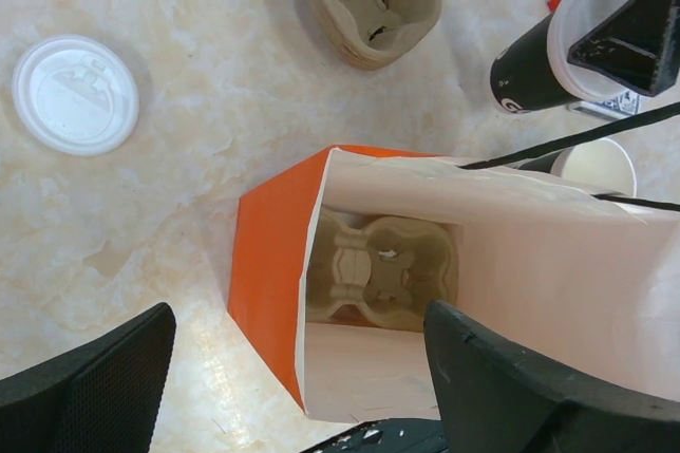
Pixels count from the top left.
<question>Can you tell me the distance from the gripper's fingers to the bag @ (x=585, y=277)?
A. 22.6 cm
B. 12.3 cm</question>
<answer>A</answer>
